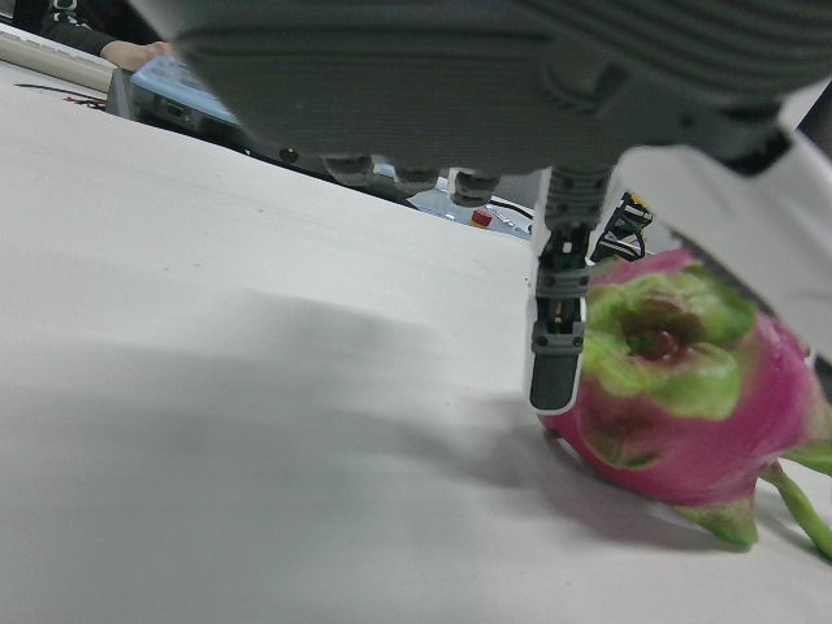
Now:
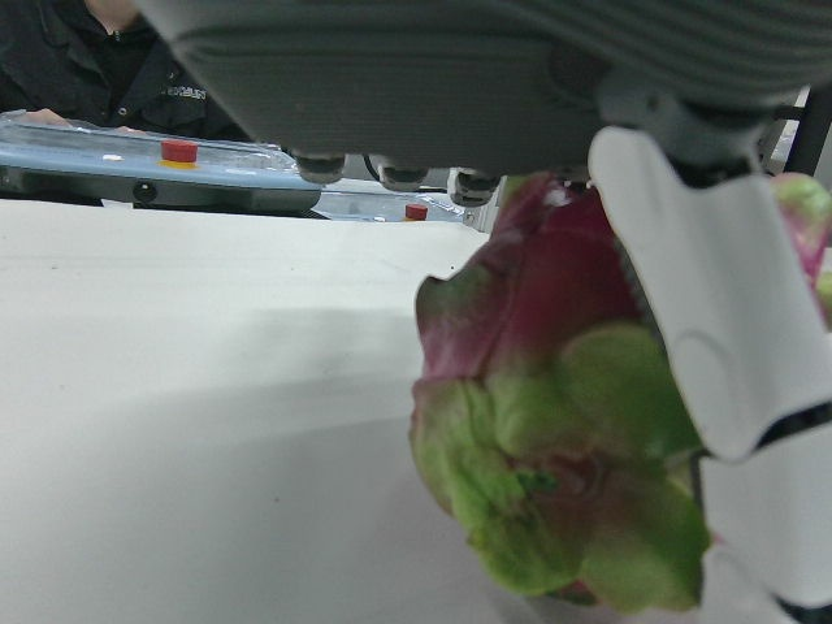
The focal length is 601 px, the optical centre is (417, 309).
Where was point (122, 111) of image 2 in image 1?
hidden
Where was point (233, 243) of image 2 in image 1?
[368, 219]
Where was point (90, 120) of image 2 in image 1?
hidden
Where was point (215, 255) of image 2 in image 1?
[359, 226]
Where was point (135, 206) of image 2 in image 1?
[277, 163]
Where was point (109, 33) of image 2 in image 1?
out of view
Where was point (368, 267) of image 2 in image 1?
[466, 263]
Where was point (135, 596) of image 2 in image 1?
[392, 430]
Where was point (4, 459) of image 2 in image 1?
[295, 339]
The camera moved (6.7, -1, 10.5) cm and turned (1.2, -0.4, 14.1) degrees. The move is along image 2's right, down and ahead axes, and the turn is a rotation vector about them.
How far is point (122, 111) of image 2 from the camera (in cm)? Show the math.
Match in image 1: hidden, so can't triangulate
Depth ≈ 111.0 cm
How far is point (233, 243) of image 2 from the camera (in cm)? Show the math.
Match in image 1: (368, 219)
Lens distortion: small
Corrected for the turn = (368, 219) rotated by (-1.2, 0.4, -14.1) degrees = (353, 246)
Shift in x = 353 − 233 = 120 px
Pixels from centre = 353 − 417 = -64 px
Depth = (focal length × move right − pixels from centre × move ahead) / shift = (601 × 6.7 − (-64) × 10.5) / 120 = (4026.7 − (-672)) / 120 = 4698.7 / 120 = 39.2 cm
